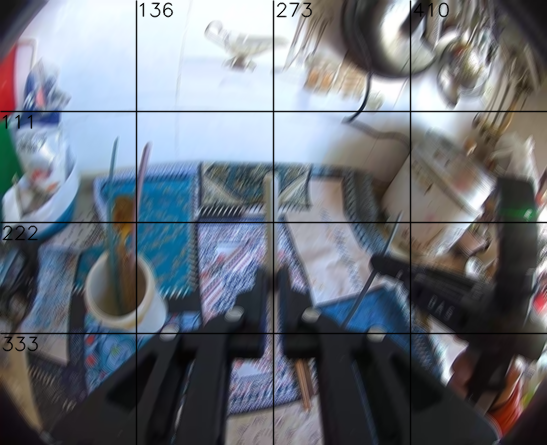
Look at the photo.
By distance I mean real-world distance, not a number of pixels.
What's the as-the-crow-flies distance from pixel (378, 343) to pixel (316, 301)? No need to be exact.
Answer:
274 mm
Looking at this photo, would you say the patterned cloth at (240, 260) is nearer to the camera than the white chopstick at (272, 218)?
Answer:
no
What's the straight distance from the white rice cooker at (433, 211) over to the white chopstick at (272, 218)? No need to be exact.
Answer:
422 mm
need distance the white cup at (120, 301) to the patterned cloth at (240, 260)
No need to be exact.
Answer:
198 mm
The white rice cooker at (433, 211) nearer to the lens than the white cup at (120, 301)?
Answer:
no
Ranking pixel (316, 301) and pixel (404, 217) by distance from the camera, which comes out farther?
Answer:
pixel (404, 217)
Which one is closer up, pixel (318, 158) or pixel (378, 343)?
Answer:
pixel (378, 343)
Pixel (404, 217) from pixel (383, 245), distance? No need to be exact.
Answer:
85 mm
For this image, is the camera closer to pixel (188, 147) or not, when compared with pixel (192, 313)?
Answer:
no
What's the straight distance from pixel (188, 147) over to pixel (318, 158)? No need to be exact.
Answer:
277 mm
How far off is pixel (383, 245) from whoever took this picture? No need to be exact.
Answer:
447 mm
